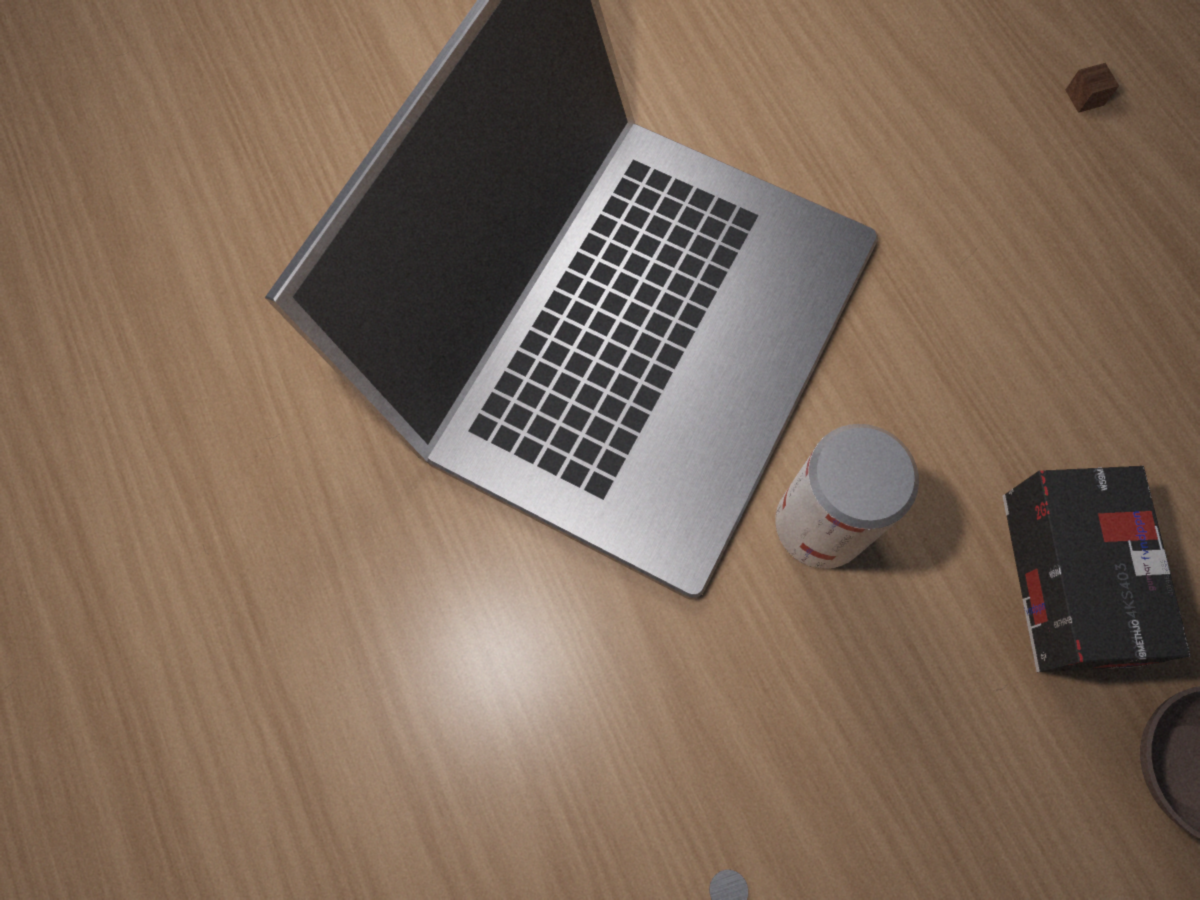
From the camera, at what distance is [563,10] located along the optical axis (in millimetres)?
650

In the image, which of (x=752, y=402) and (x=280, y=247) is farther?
(x=280, y=247)

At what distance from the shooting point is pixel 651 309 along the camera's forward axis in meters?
0.730

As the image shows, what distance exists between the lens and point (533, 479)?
0.686m

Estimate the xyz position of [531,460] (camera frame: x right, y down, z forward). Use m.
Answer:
(-0.049, 0.008, 0.689)

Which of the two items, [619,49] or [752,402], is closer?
[752,402]

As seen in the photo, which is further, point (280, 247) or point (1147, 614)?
point (280, 247)

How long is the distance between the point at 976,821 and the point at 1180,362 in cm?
38.1

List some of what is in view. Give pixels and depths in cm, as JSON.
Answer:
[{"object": "can", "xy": [846, 495], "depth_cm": 56.8}, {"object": "laptop", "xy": [572, 295], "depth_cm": 73.3}]

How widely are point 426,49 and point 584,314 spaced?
29.3 centimetres

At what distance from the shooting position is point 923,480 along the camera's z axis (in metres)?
0.699

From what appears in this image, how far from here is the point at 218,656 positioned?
2.153ft

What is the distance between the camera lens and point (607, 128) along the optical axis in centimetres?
75.1

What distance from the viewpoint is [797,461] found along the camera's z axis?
2.308ft

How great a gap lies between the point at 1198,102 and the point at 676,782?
0.705 metres

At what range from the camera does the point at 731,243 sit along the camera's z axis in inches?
29.43

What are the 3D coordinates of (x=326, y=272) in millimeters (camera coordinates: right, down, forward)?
(-154, -100, 542)

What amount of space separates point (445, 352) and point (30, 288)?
35.0 cm
